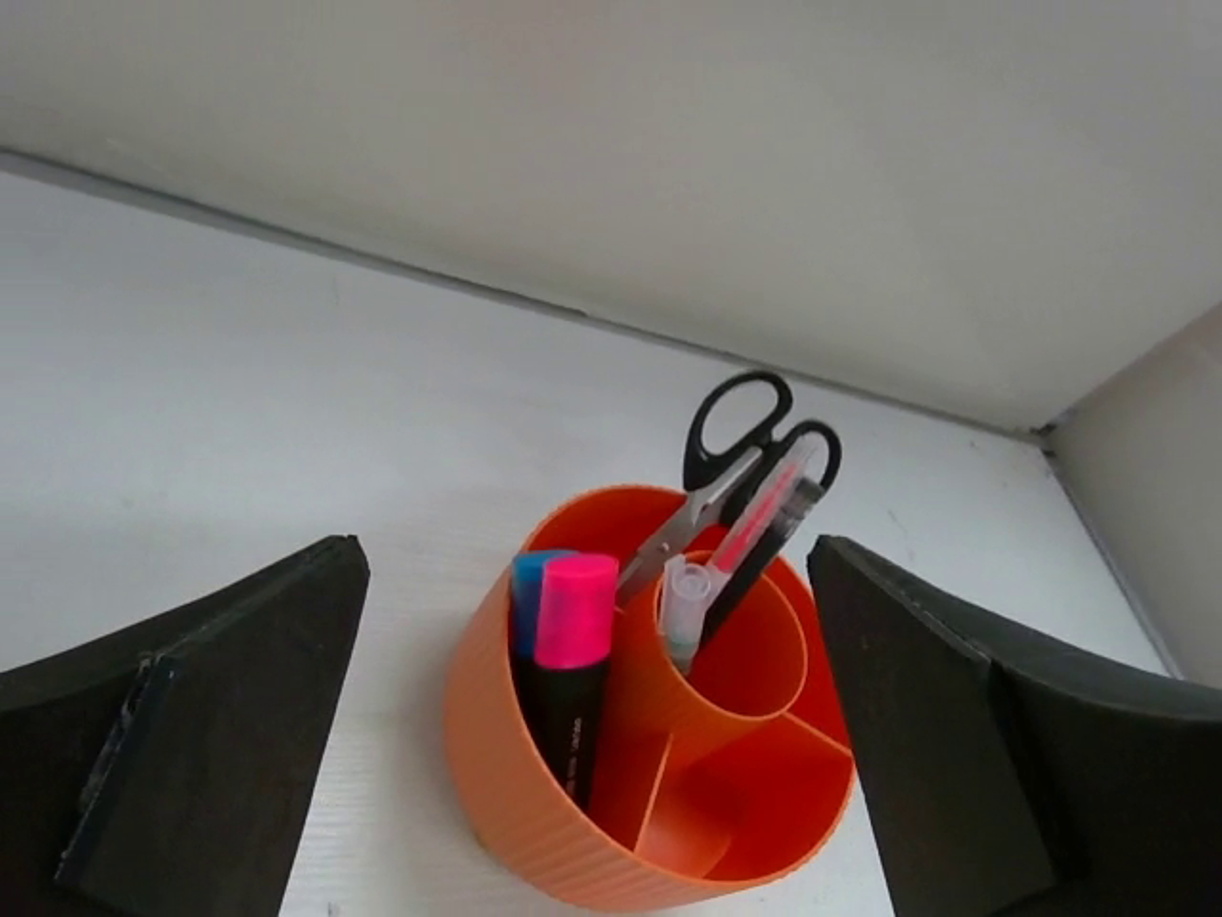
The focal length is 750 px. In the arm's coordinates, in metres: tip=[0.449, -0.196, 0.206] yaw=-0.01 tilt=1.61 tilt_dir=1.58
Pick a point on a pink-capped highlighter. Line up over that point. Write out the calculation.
Pink-capped highlighter: pixel (579, 583)
Spot straight below the gripper: (367, 814)
Gap right in the picture ≈ 0.029 m
Gap up in the picture ≈ 0.039 m
Picture right, in the arm's axes = (cos(yaw), sin(yaw)) = (cos(-0.01), sin(-0.01)) = (1.000, -0.010)
Picture up, in the arm's axes = (-sin(yaw), cos(yaw)) = (0.010, 1.000)
Move = gap right * picture right + gap up * picture up = 0.029 * (1.000, -0.010) + 0.039 * (0.010, 1.000) = (0.029, 0.039) m
Target = tip + move = (0.449, -0.196) + (0.029, 0.039) = (0.478, -0.157) m
Length of the move = sqrt(0.029^2 + 0.039^2) = 0.049 m
Lined up before moving (within 0.02 m)? 0.049 >= 0.02, so no
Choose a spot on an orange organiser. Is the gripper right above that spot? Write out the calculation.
Orange organiser: pixel (722, 774)
Spot straight below the gripper: (367, 814)
Gap right in the picture ≈ 0.128 m
Gap up in the picture ≈ 0.021 m
Picture right, in the arm's axes = (cos(yaw), sin(yaw)) = (cos(-0.01), sin(-0.01)) = (1.000, -0.010)
Picture up, in the arm's axes = (-sin(yaw), cos(yaw)) = (0.010, 1.000)
Move = gap right * picture right + gap up * picture up = 0.128 * (1.000, -0.010) + 0.021 * (0.010, 1.000) = (0.128, 0.020) m
Target = tip + move = (0.449, -0.196) + (0.128, 0.020) = (0.577, -0.176) m
Length of the move = sqrt(0.128^2 + 0.020^2) = 0.130 m
Lined up (within 0.02 m)? 0.130 >= 0.02, so no
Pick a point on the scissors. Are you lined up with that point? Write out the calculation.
Scissors: pixel (722, 478)
Spot straight below the gripper: (367, 814)
Gap right in the picture ≈ 0.097 m
Gap up in the picture ≈ 0.118 m
Picture right, in the arm's axes = (cos(yaw), sin(yaw)) = (cos(-0.01), sin(-0.01)) = (1.000, -0.010)
Picture up, in the arm's axes = (-sin(yaw), cos(yaw)) = (0.010, 1.000)
Move = gap right * picture right + gap up * picture up = 0.097 * (1.000, -0.010) + 0.118 * (0.010, 1.000) = (0.098, 0.117) m
Target = tip + move = (0.449, -0.196) + (0.098, 0.117) = (0.547, -0.079) m
Length of the move = sqrt(0.098^2 + 0.117^2) = 0.153 m
Lined up (within 0.02 m)? 0.153 >= 0.02, so no
